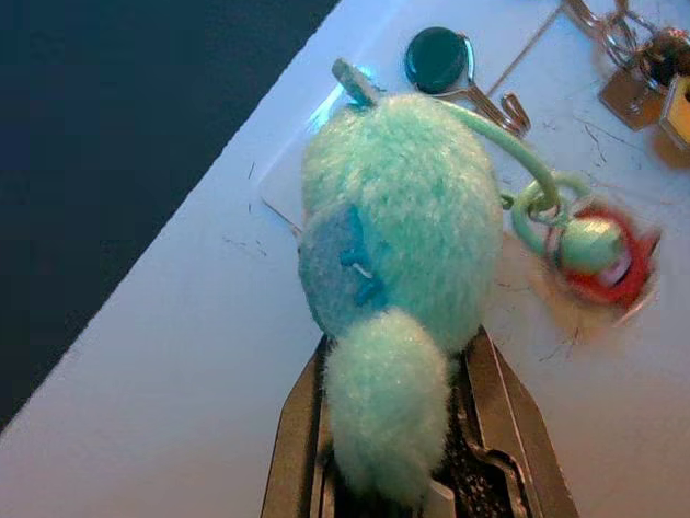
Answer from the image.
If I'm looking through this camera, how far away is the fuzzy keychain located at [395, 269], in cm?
Around 7.1 centimeters.
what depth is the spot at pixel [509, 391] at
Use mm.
74 millimeters, roughly.
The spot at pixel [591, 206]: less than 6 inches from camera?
Yep.
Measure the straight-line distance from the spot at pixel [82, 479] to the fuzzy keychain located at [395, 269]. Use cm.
I'd say 10.4 centimeters.
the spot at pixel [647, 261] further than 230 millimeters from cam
Nope.
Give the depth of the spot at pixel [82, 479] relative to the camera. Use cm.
11.5 centimeters or so.
